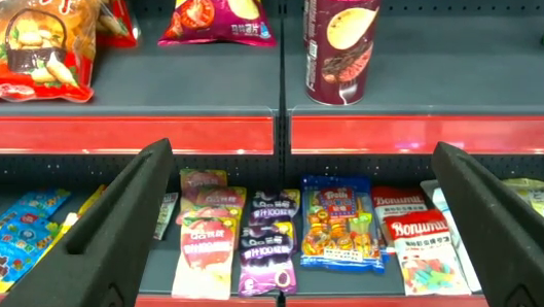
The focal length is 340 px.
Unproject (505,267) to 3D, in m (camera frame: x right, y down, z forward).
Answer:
(0.058, 0.029, 0.081)

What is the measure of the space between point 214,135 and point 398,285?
487mm

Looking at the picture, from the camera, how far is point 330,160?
779 millimetres

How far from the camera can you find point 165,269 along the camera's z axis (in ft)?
2.169

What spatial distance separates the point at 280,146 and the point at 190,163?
1.546ft

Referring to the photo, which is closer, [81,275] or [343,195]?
[81,275]

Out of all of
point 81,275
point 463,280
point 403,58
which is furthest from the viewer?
point 463,280

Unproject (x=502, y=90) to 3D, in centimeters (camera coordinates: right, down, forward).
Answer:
(25.5, -7.0, 36.7)

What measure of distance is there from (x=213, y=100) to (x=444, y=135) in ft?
0.801

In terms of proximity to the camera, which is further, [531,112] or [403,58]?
[403,58]

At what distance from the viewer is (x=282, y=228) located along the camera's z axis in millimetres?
707

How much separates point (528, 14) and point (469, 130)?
38.3 centimetres

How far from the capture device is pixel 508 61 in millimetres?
429

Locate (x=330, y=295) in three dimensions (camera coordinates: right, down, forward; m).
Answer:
(0.109, 0.264, 0.609)

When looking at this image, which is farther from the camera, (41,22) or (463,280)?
(463,280)

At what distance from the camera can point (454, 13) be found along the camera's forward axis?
1.880 ft

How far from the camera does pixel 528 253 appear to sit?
7.4cm

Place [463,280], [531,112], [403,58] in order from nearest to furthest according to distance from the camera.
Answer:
1. [531,112]
2. [403,58]
3. [463,280]

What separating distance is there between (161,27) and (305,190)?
0.437 metres

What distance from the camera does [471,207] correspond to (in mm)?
96

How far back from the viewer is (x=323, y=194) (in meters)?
0.749

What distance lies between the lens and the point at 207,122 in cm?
34.9

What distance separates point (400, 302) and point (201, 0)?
60.6 centimetres
